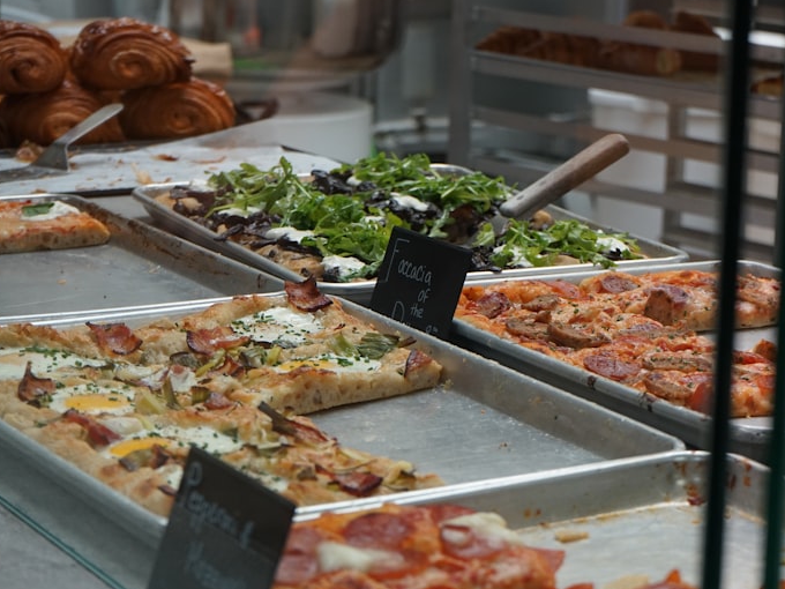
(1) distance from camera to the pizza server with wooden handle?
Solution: It's roughly 2.34 metres from the lens.
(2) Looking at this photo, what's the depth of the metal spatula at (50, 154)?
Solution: Depth: 2.73 metres.
